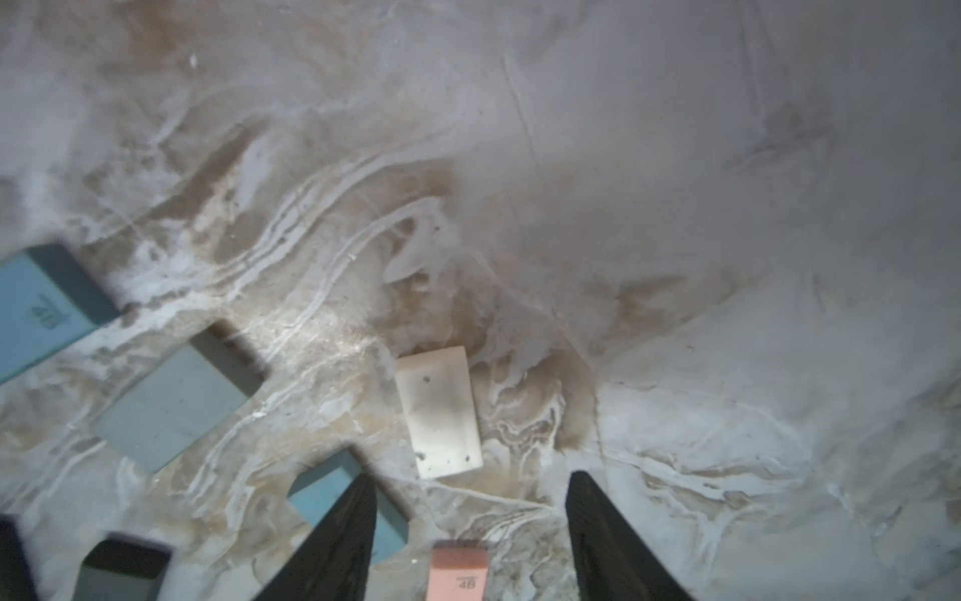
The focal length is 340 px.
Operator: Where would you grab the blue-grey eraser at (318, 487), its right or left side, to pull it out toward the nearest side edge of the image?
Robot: left
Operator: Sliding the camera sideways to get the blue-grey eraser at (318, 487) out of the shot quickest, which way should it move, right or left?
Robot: right
